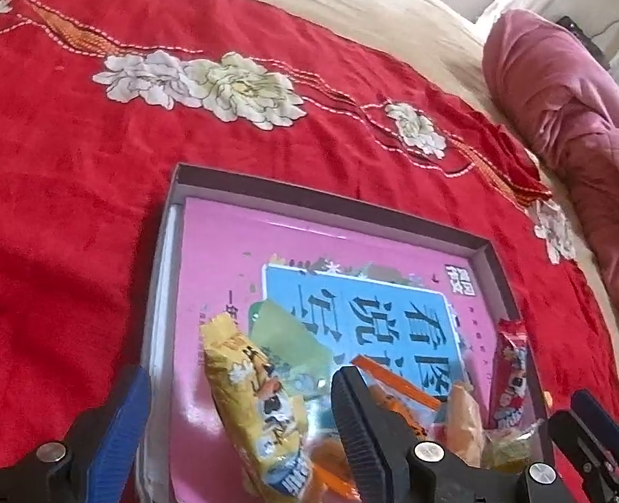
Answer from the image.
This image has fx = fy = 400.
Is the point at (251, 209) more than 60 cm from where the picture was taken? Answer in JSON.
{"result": false}
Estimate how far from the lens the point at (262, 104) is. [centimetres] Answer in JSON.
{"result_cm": 37.9}
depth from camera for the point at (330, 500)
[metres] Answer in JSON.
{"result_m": 0.180}
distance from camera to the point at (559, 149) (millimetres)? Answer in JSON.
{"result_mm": 687}
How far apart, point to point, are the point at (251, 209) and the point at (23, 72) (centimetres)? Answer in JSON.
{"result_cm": 25.1}
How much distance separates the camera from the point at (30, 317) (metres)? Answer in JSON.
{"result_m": 0.178}
